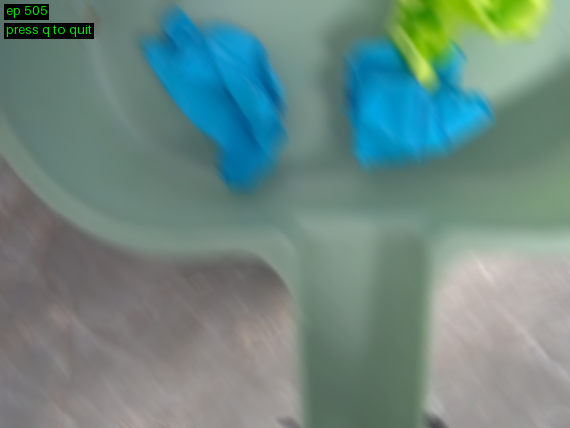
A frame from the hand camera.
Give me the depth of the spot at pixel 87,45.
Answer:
I'd estimate 10.4 cm.
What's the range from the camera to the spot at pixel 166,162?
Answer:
I'd estimate 10.9 cm.
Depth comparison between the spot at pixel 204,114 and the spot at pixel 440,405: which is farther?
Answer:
The more distant is the spot at pixel 440,405.
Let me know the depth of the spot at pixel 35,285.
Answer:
Around 13.4 cm.
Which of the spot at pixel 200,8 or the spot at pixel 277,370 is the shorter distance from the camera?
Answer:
The spot at pixel 200,8 is the nearer one.
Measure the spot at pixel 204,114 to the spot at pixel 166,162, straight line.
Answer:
Around 1.6 cm, point to point.
